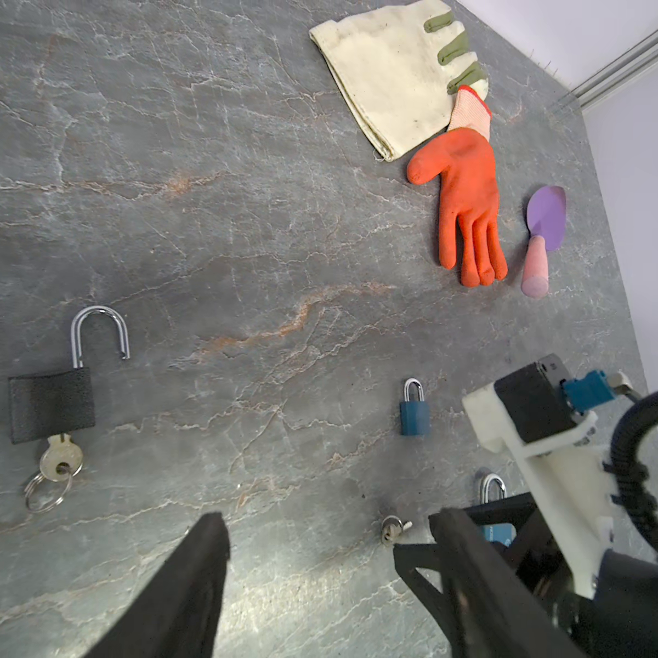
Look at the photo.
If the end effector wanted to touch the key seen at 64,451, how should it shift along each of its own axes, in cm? left: 12.3, down: 4.2, forward: 7.2
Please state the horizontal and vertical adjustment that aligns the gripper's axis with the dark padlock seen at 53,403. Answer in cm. left: 12.6, down: 2.1
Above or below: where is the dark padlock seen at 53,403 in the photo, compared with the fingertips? Above
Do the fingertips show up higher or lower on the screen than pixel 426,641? Higher
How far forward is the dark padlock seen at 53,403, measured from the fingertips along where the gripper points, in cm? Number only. 7.9
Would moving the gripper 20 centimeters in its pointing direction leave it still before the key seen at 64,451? No
